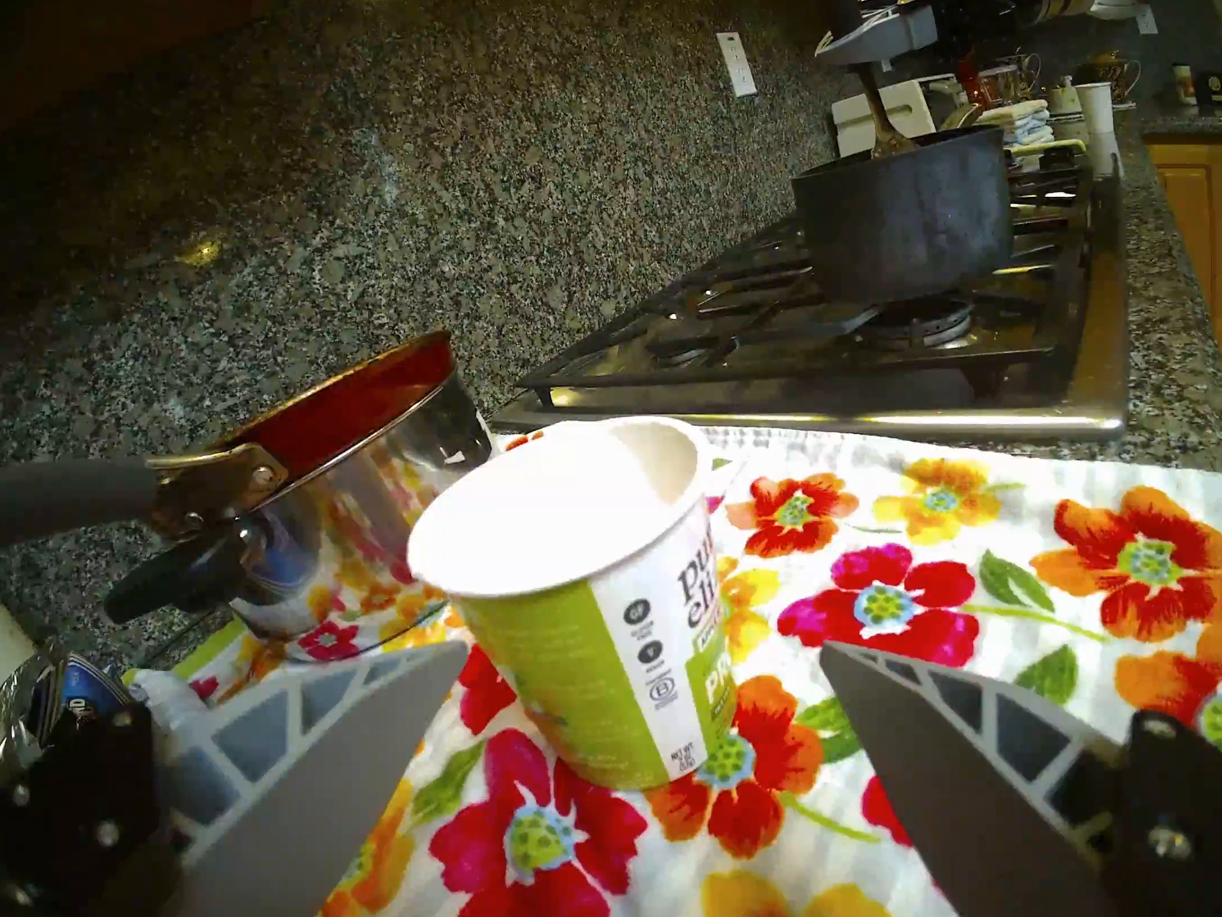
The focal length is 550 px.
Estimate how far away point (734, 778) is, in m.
0.162
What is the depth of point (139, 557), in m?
0.396
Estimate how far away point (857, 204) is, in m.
0.333
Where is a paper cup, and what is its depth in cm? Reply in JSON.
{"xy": [598, 574], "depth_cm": 11.6}
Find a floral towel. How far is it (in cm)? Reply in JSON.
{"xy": [750, 906], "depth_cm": 12.9}
